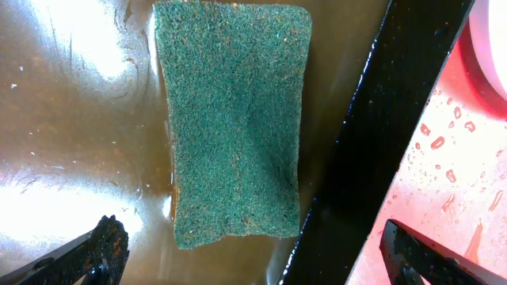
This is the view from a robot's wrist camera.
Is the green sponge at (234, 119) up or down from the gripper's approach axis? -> up
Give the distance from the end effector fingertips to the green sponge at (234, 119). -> ~51 millimetres
